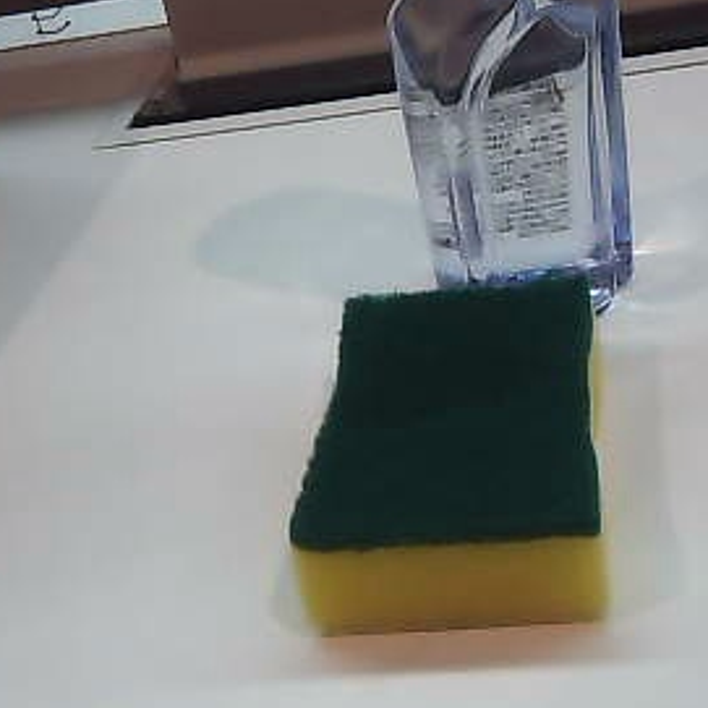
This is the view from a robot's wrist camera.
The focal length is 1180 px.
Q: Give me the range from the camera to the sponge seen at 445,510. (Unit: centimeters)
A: Approx. 26 cm.
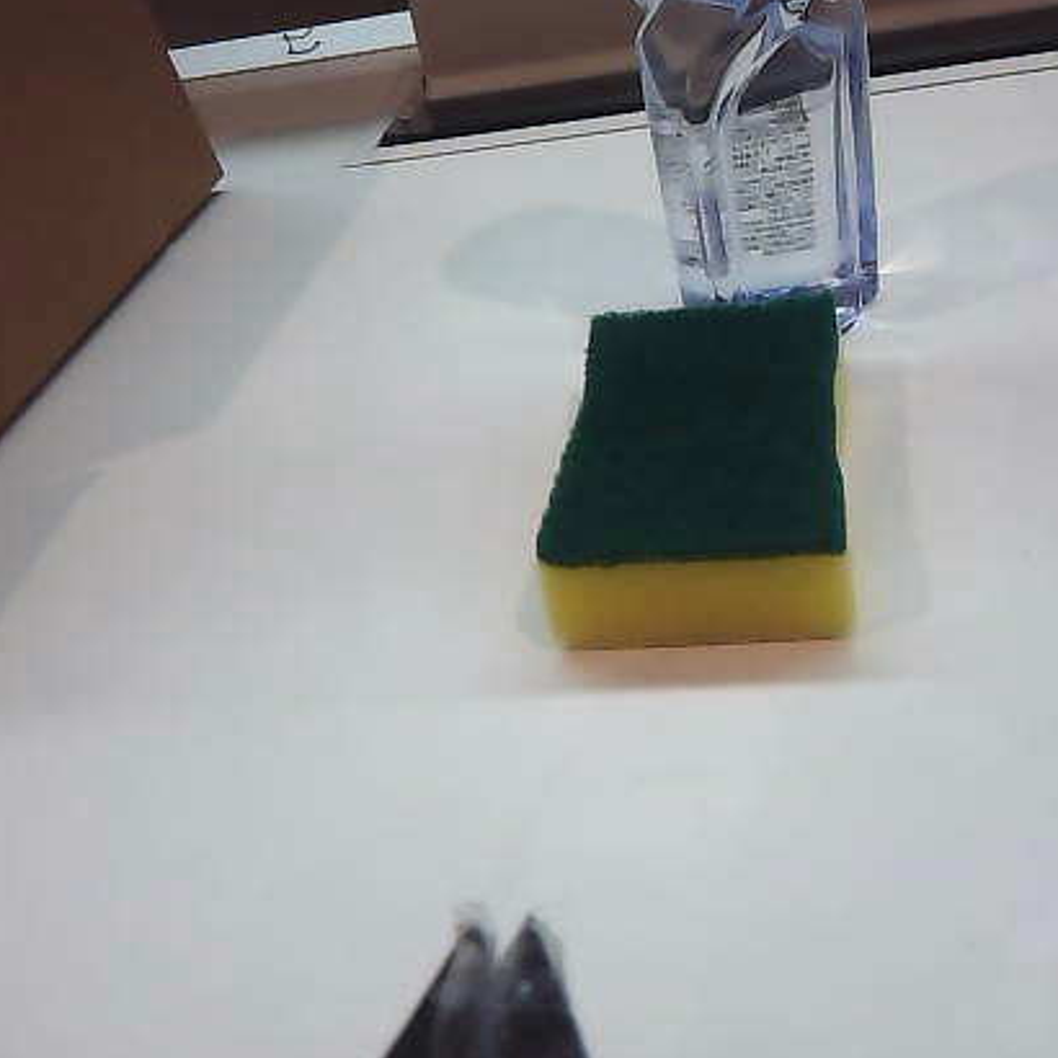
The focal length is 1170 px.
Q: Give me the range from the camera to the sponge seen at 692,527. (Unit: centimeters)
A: Approx. 26 cm.
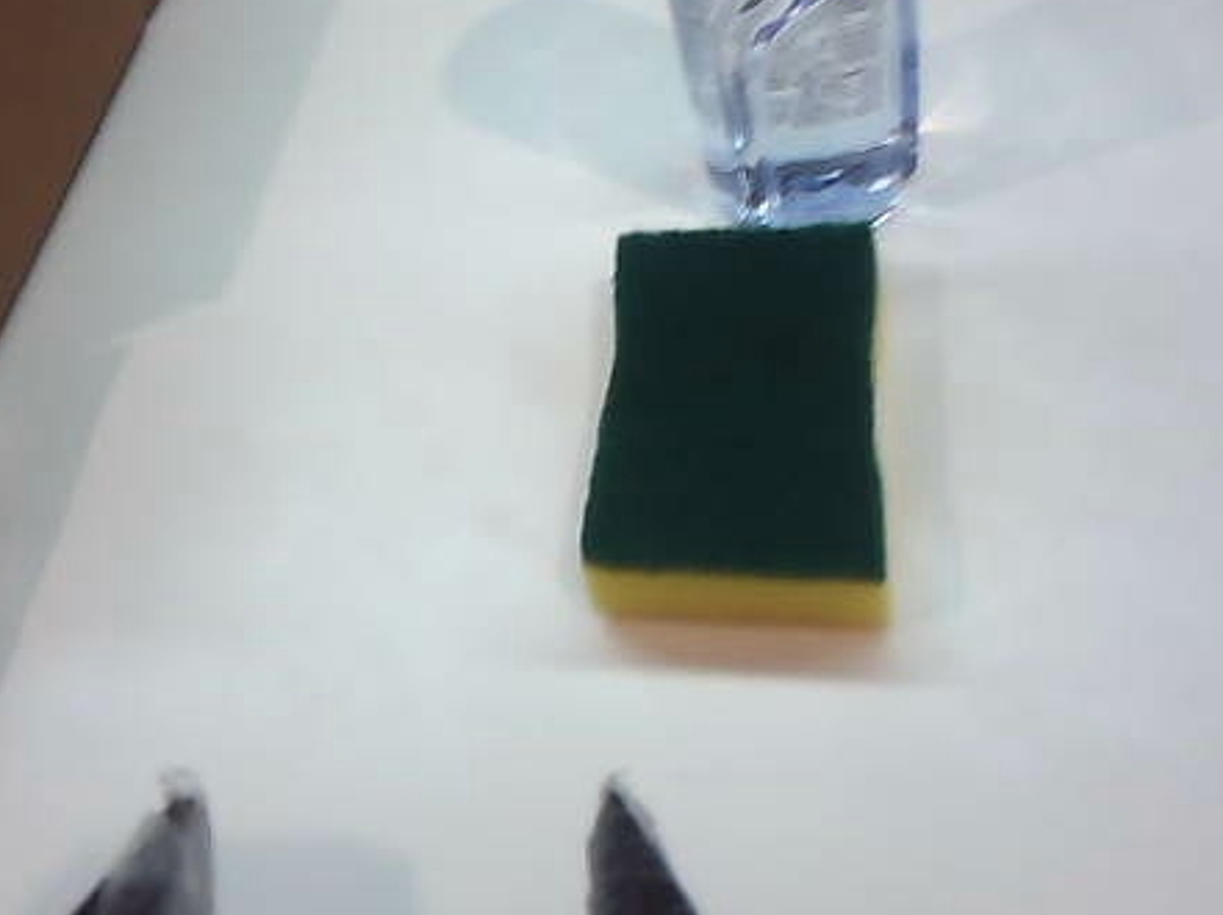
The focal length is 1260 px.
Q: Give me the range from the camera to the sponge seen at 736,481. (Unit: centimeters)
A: Approx. 30 cm.
